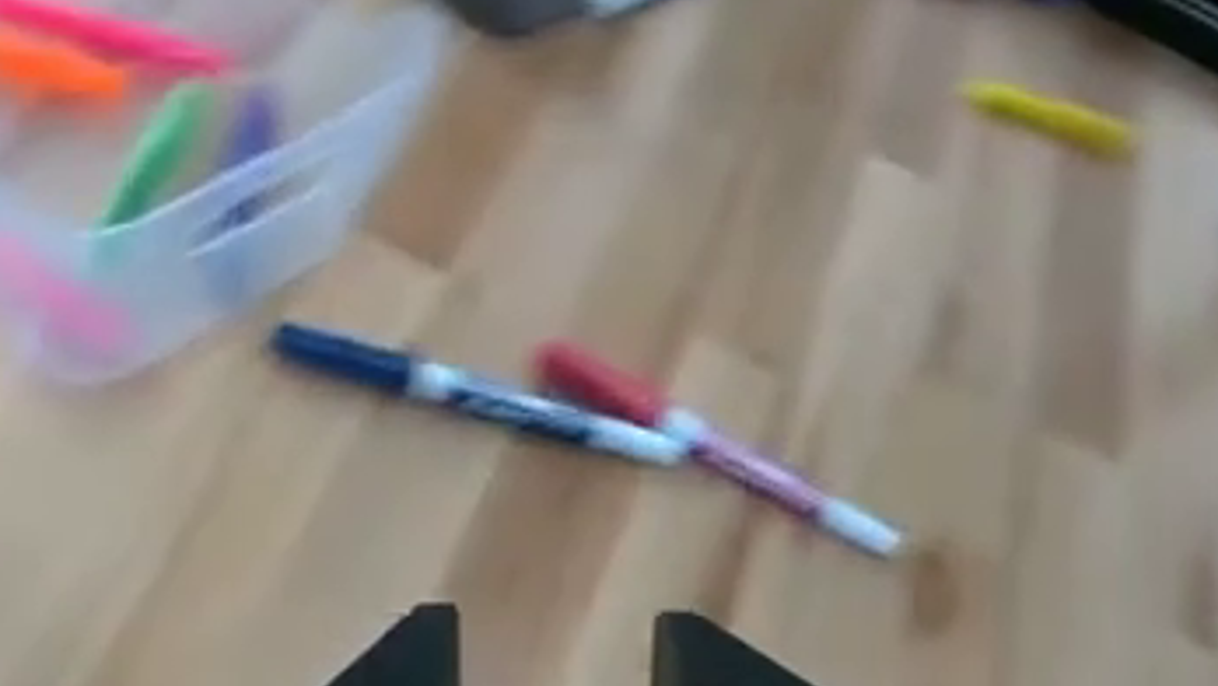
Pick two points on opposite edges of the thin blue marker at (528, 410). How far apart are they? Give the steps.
Real size ≈ 13.6 cm
Edges: (276, 336), (682, 456)
Size in the image = √((682 - 276)² + (456 - 336)²) = 423 px
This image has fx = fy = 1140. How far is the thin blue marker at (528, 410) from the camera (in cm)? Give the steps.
Depth = focal length × real size / size in the image = 1140 × 13.6 / 423 = 36.7 cm
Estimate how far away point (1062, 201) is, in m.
0.511
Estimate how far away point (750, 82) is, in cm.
48.9
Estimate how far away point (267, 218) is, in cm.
32.1
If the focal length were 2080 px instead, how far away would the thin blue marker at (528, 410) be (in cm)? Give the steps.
Depth = focal length × real size / size in the image = 2080 × 13.6 / 423 = 66.9 cm
